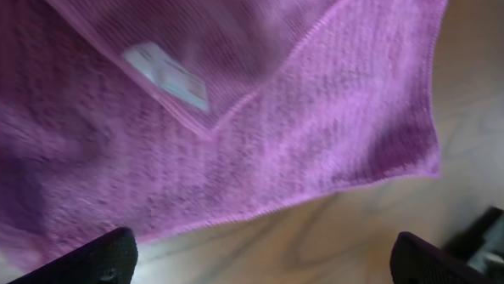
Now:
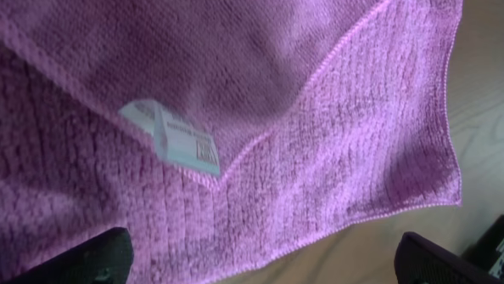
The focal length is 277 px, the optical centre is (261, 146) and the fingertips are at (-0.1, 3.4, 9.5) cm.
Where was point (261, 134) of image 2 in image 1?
[250, 93]
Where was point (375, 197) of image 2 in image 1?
[359, 169]
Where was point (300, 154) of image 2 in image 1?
[287, 116]
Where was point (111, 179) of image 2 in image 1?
[114, 119]
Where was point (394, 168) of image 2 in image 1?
[379, 144]
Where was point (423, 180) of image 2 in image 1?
[404, 154]
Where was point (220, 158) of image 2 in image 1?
[211, 108]
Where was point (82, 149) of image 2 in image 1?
[91, 89]
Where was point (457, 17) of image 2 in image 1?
[443, 2]
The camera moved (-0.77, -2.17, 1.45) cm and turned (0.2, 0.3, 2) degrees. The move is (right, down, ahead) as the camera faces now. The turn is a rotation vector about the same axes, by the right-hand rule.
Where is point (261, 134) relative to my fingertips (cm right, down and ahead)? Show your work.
Match in image 1: (250, 93)
Lens distortion: small
With the camera's turn undone = (250, 93) rotated by (-0.2, -0.3, -2) degrees = (247, 94)
Shift in y = 94 - 134 = -40 px
Pixels from centre = 94 - 146 = -52 px
Depth = (focal length * move down - pixels from centre * move ahead) / shift = (277 * (-2.17) - (-52) * 1.45) / (-40) = (-601.09 - (-75.4)) / (-40) = -525.69 / (-40) = 13.1 cm
Right of the camera = (x - centre x) * depth / focal length = (261 - 261) * 13.1 / 277 = 0.0 cm
Down from the camera = (y - centre y) * depth / focal length = (134 - 146) * 13.1 / 277 = -0.6 cm
From the fingertips = (right, down, depth) - fingertips = (0.0, -0.6, 13.1) - (-0.1, 3.4, 9.5) = (0.1, -4.0, 3.6) cm
Between the fingers? no
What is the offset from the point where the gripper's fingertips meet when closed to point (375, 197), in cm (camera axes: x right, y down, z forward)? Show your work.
Match in image 1: (359, 169)
Lens distortion: small
With the camera's turn undone = (359, 169) rotated by (-0.2, -0.3, -2) degrees = (358, 167)
Shift in y = 167 - 197 = -30 px
Pixels from centre = 167 - 146 = 21 px
Depth = (focal length * move down - pixels from centre * move ahead) / shift = (277 * (-2.17) - 21 * 1.45) / (-30) = (-601.09 - 30.45) / (-30) = -631.54 / (-30) = 21.1 cm
Right of the camera = (x - centre x) * depth / focal length = (375 - 261) * 21.1 / 277 = 8.7 cm
Down from the camera = (y - centre y) * depth / focal length = (197 - 146) * 21.1 / 277 = 3.9 cm
From the fingertips = (right, down, depth) - fingertips = (8.7, 3.9, 21.1) - (-0.1, 3.4, 9.5) = (8.8, 0.5, 11.6) cm
Between the fingers? no
